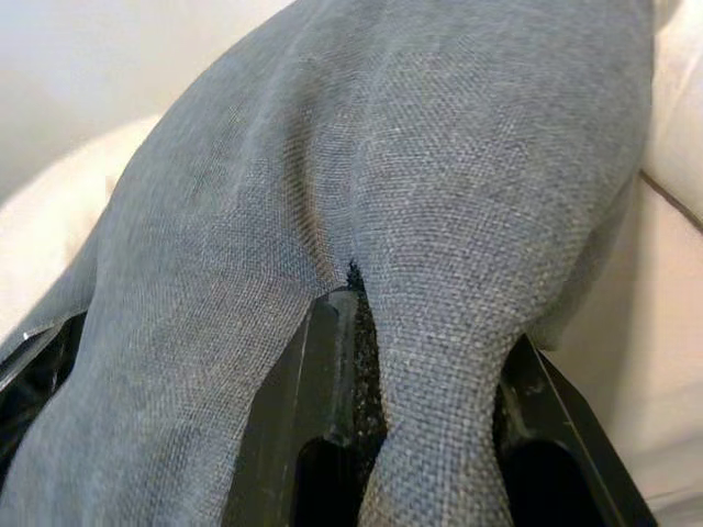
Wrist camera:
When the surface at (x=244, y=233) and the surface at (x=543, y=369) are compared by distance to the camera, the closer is the surface at (x=543, y=369).
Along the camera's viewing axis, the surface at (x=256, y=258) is 10.4 cm out.
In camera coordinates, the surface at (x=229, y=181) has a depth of 11.6 cm.
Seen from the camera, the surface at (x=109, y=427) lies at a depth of 9.2 cm.
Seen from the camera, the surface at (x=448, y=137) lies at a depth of 8.1 cm.
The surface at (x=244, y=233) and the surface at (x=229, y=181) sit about 1.8 cm from each other.
